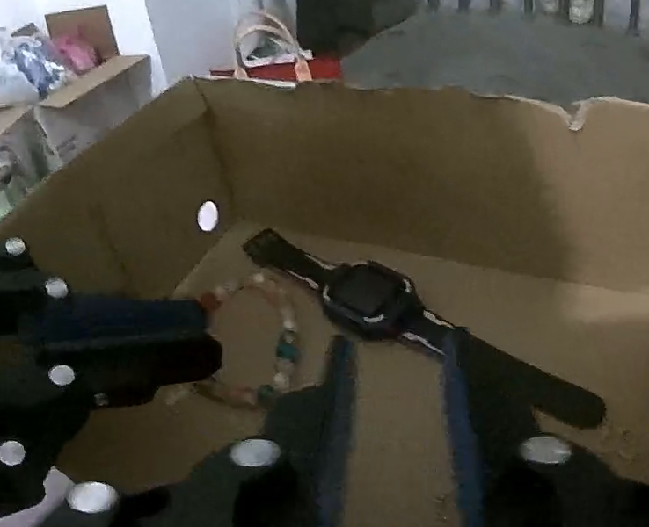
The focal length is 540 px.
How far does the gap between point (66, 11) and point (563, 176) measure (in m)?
1.499

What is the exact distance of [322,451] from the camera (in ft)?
0.283

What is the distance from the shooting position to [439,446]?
0.229 m

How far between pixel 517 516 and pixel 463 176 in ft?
0.708

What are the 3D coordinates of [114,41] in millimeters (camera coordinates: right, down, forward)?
(-566, -564, 1265)

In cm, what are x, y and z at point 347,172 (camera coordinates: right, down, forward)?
(1.3, -5.1, 30.1)

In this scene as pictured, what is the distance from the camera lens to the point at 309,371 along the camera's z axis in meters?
0.270

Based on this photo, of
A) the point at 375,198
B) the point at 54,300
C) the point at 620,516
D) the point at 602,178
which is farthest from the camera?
the point at 375,198

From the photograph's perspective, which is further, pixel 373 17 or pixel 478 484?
pixel 373 17

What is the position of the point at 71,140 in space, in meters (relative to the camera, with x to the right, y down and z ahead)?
(-0.653, -0.299, 1.254)

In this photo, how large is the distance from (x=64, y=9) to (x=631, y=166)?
1.537 meters

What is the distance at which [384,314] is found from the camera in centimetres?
27.2

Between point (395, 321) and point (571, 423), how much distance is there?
100mm

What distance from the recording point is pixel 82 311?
5.92 inches

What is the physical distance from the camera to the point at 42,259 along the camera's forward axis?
0.828 feet

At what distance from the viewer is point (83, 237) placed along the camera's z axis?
0.895 feet

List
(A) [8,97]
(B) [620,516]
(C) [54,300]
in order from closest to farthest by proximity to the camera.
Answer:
(B) [620,516]
(C) [54,300]
(A) [8,97]

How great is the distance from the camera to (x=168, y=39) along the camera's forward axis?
3.988ft

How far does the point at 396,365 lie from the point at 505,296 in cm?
7.2

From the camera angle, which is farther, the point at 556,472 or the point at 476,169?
the point at 476,169

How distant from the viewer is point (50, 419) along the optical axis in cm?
12.0

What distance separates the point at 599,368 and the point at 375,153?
15.9 cm

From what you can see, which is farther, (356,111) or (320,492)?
(356,111)
